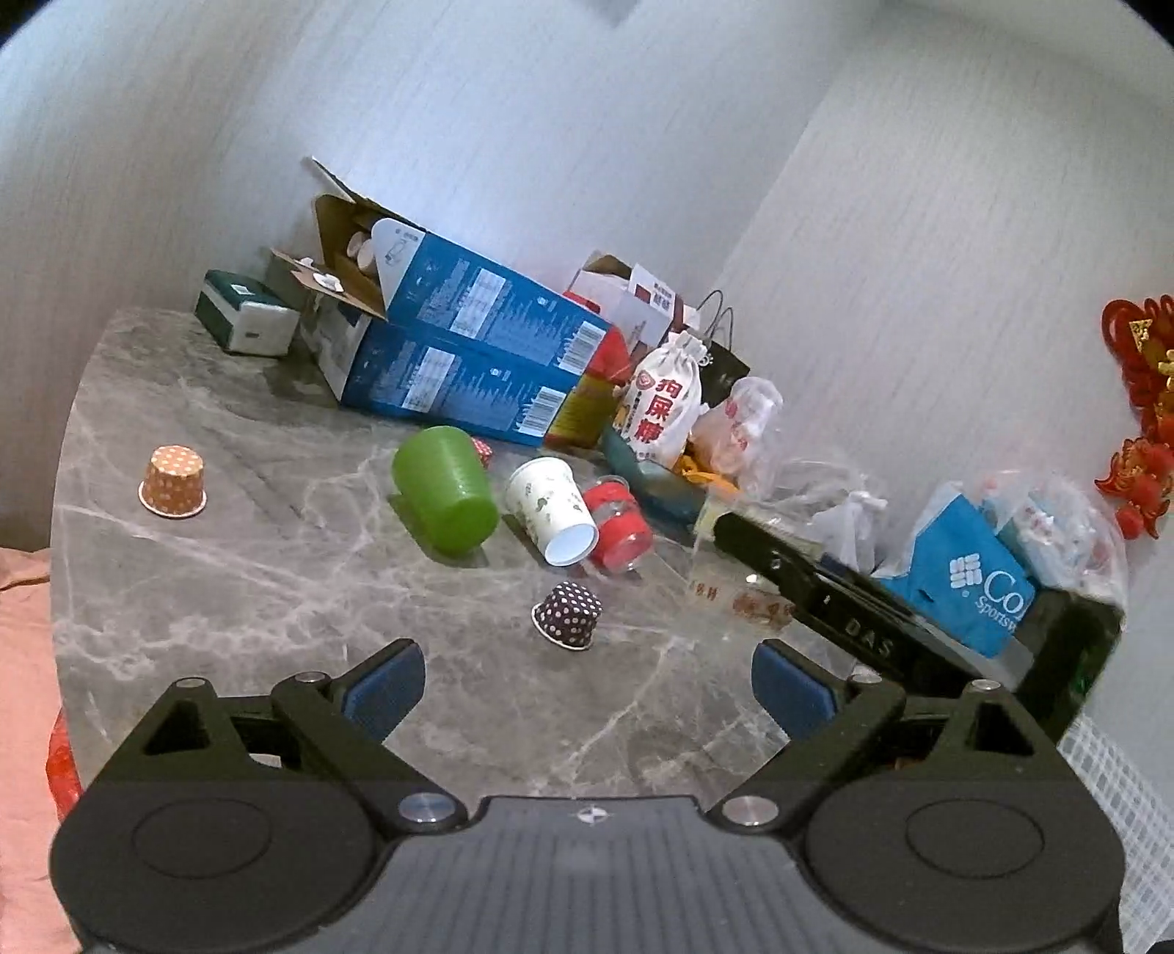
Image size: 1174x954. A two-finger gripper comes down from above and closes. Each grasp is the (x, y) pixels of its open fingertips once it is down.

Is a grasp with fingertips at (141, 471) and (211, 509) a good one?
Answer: Yes

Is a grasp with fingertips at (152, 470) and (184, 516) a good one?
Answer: Yes

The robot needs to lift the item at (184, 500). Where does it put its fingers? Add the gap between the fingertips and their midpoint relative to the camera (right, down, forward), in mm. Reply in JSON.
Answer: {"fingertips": [[128, 484], [215, 498]], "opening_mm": 63, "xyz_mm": [-261, -17, 272]}

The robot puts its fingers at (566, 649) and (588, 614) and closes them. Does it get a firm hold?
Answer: Yes

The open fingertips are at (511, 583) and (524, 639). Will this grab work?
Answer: No

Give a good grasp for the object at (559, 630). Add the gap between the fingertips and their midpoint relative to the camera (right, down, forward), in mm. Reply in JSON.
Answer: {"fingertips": [[528, 600], [602, 646]], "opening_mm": 64, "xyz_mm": [-15, 76, 395]}

